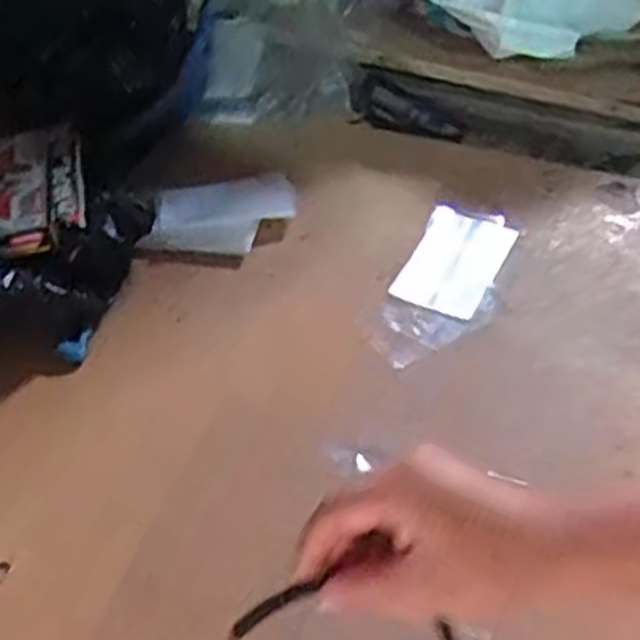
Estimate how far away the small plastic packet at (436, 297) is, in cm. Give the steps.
Edges: (490, 214), (400, 369)
Real size ≈ 14.0 cm
Apparent size = √((490 − 400)² + (369 − 214)²) = 179 px
Focal length ≈ 890 px
Distance = focal length × real size ÷ apparent size = 890 × 14.0 ÷ 179 = 69.6 cm
